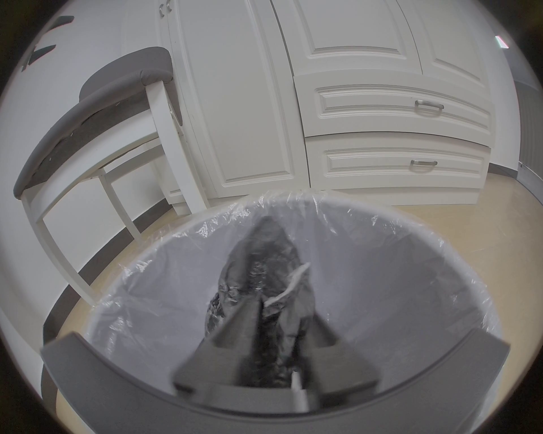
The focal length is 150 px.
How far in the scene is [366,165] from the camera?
39.9 centimetres

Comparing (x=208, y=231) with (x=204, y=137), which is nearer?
(x=208, y=231)

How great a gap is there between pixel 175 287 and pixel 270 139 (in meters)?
0.463

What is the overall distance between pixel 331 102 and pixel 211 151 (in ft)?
1.465

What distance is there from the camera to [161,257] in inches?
4.19

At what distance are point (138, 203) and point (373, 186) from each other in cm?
122.6

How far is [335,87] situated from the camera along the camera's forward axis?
294mm

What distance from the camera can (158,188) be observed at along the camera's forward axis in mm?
869

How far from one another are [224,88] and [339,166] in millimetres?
457

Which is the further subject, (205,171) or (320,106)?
(205,171)

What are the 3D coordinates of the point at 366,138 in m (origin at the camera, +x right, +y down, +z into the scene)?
(0.279, -0.232, 0.354)

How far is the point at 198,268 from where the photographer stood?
12.7 cm

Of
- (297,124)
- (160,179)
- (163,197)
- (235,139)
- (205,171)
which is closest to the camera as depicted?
(297,124)

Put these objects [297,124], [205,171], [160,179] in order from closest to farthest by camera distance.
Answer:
[297,124], [205,171], [160,179]

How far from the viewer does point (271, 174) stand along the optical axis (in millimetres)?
513

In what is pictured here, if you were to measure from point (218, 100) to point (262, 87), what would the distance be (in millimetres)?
159

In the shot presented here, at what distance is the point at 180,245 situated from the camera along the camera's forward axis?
0.117 m

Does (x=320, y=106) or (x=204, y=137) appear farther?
(x=204, y=137)

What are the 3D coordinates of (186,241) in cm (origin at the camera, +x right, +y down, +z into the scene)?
(-7.7, 2.2, 12.0)

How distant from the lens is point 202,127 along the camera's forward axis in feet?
1.519

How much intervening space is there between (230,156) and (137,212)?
750mm

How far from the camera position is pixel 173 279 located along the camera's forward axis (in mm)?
113

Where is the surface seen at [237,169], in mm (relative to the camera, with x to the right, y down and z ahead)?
(-130, -181, 534)
